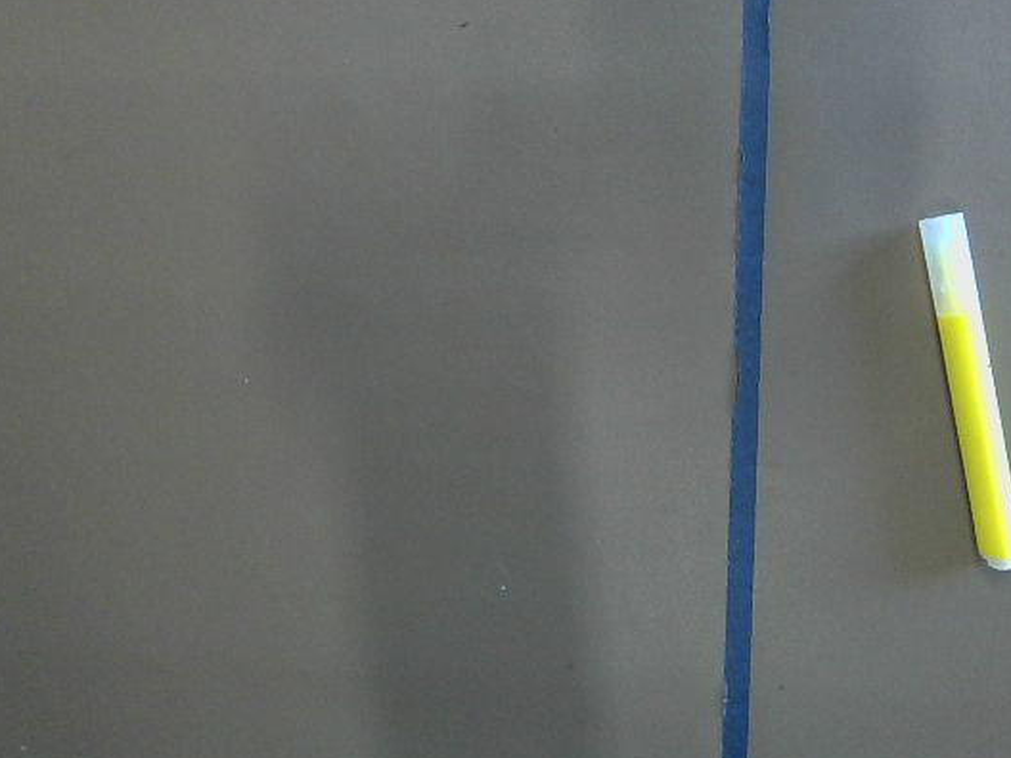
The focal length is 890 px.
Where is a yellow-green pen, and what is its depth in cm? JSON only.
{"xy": [944, 238], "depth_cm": 32.3}
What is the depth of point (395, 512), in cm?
35.2
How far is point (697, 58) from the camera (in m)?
0.328
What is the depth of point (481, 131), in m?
0.336
